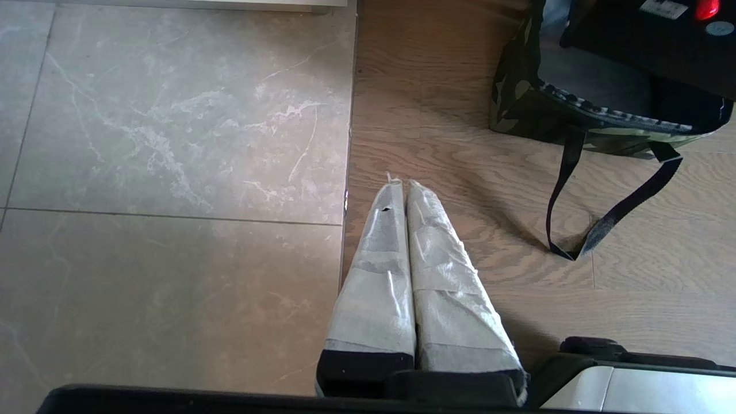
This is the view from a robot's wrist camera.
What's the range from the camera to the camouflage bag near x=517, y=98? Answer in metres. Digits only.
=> 0.58
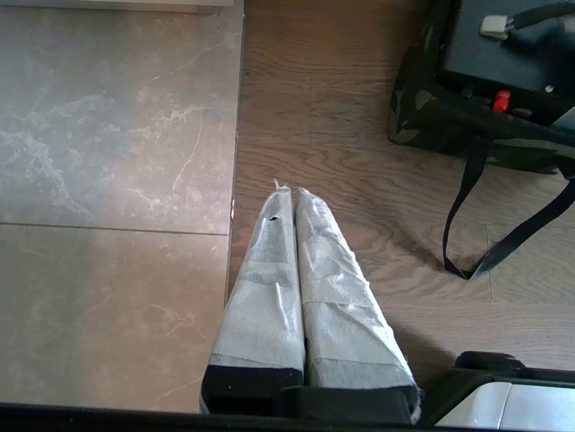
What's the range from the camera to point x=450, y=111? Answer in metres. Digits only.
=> 0.56
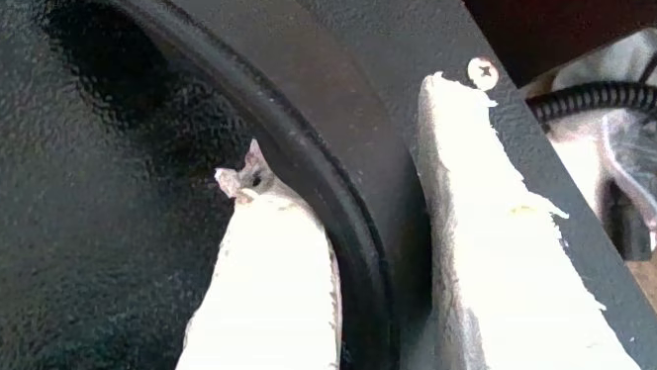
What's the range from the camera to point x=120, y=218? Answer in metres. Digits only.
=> 0.14
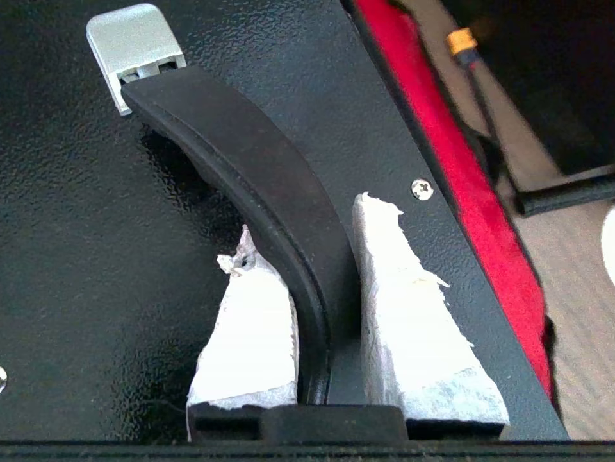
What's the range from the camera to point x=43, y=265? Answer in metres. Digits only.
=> 0.13
